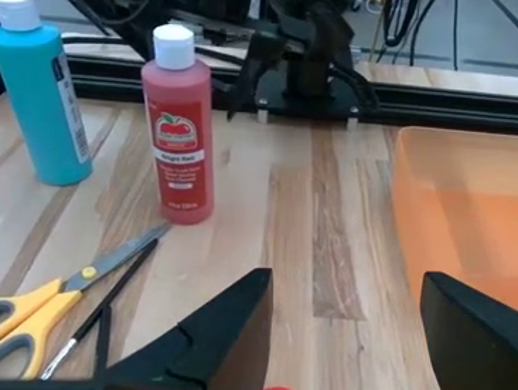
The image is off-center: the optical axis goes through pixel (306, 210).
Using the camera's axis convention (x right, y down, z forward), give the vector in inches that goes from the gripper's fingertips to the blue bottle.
-8.7, -5.6, 9.1
